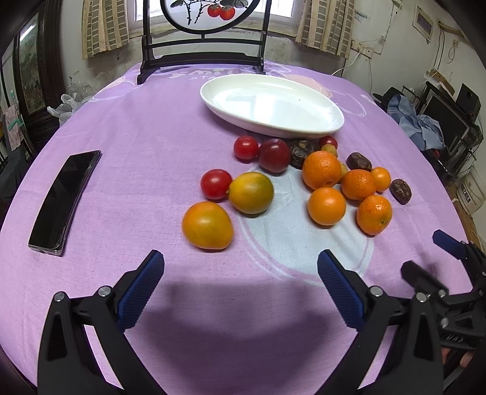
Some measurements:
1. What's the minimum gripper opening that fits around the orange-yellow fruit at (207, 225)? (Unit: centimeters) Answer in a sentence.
A grasp on the orange-yellow fruit at (207, 225) requires a jaw opening of about 3.9 cm.
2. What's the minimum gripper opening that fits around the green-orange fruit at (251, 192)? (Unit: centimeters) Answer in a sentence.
A grasp on the green-orange fruit at (251, 192) requires a jaw opening of about 4.1 cm.
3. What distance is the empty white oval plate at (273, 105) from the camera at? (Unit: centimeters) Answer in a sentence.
The empty white oval plate at (273, 105) has a depth from the camera of 31.3 cm.
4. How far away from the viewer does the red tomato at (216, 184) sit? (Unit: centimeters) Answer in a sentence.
The distance between the lens and the red tomato at (216, 184) is 16.7 cm.
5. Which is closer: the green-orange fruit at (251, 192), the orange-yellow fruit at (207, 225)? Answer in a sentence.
Of the green-orange fruit at (251, 192) and the orange-yellow fruit at (207, 225), the camera is closer to the orange-yellow fruit.
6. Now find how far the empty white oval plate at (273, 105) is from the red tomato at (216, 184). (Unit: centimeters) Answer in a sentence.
The estimated distance from the empty white oval plate at (273, 105) to the red tomato at (216, 184) is 23.5 cm.
